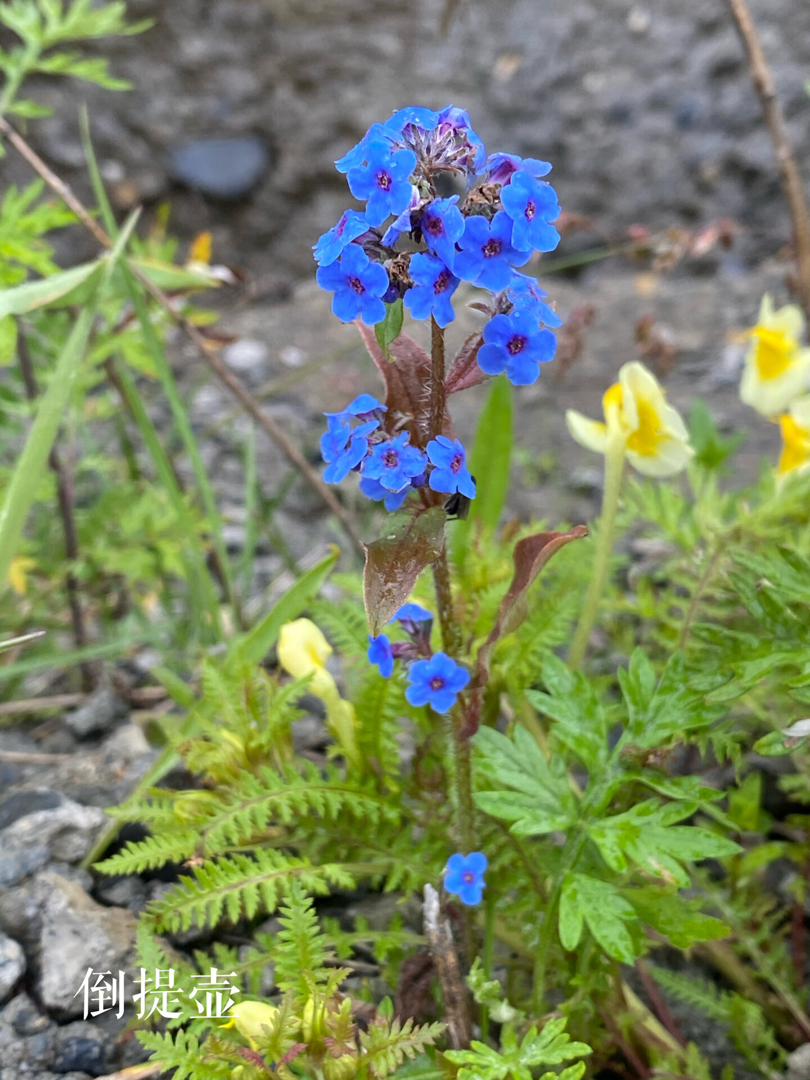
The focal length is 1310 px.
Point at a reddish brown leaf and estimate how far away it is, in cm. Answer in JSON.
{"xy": [514, 607], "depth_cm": 17.7}
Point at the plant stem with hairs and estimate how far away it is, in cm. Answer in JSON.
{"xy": [601, 550], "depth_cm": 22.7}
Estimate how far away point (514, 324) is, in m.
0.167
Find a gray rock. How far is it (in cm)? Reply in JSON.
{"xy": [78, 942], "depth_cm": 20.2}
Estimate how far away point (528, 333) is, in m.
0.167
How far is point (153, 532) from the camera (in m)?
0.273
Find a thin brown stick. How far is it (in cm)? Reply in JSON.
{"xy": [63, 514], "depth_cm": 26.7}
